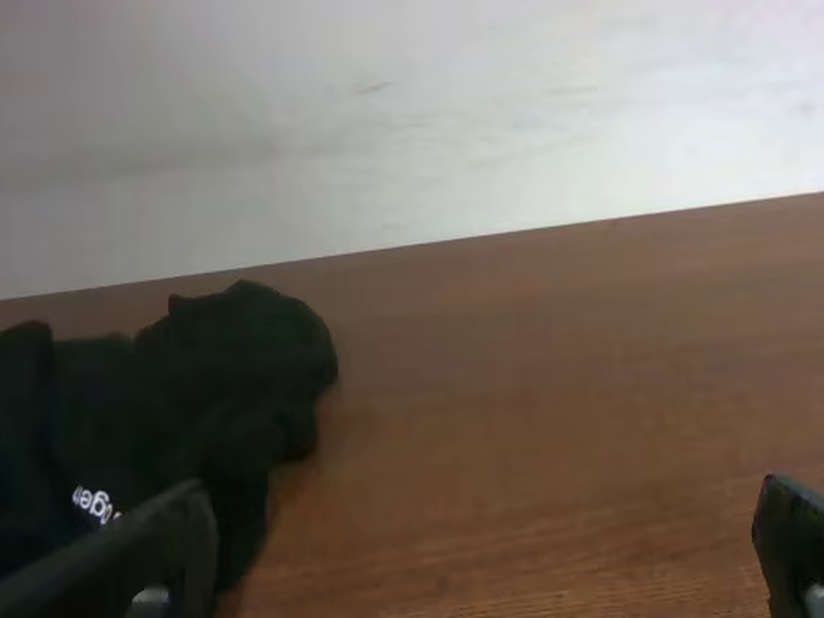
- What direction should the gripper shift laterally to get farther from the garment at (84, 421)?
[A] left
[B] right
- B
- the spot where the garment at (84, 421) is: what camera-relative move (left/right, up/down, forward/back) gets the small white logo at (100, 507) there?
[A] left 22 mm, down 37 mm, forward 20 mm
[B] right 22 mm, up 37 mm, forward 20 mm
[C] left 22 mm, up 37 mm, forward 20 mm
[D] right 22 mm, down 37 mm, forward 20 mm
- C
